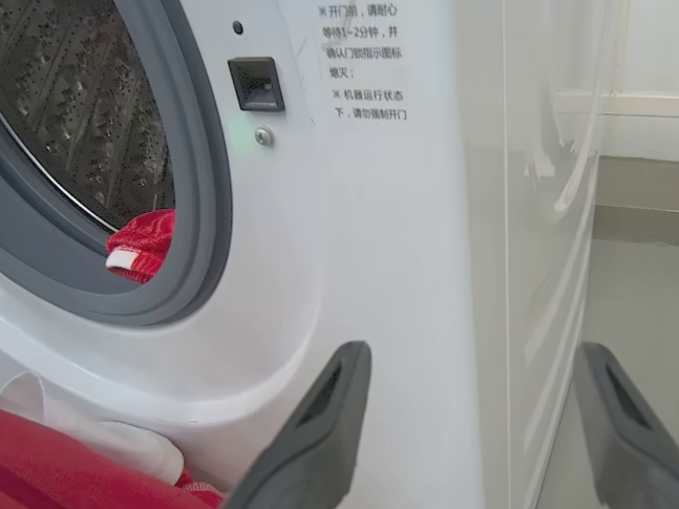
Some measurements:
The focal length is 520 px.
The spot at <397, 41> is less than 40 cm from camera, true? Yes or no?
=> Yes
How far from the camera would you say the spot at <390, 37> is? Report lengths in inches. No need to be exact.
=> About 7 in
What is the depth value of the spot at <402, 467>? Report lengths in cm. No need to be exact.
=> About 31 cm
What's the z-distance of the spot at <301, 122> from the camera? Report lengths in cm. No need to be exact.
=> About 24 cm
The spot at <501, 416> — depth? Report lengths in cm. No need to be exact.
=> About 29 cm
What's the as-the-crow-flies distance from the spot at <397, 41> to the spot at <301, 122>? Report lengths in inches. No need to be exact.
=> About 3 in
